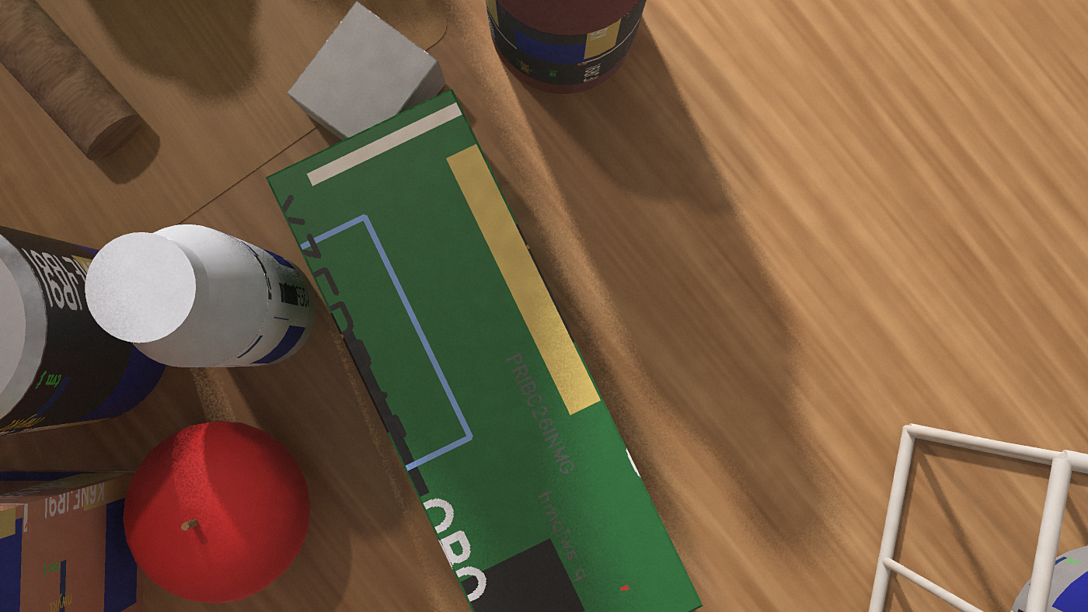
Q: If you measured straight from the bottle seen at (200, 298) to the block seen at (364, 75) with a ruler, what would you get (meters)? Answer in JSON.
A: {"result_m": 0.130}
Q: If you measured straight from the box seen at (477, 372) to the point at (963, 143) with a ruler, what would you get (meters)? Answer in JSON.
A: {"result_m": 0.217}
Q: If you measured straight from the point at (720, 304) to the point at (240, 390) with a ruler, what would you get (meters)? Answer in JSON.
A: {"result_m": 0.187}
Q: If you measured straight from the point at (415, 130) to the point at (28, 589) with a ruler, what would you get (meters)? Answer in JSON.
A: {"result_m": 0.183}
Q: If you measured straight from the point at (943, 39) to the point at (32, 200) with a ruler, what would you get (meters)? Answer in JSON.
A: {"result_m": 0.358}
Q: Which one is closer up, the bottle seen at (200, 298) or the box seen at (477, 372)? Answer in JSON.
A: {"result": "bottle"}
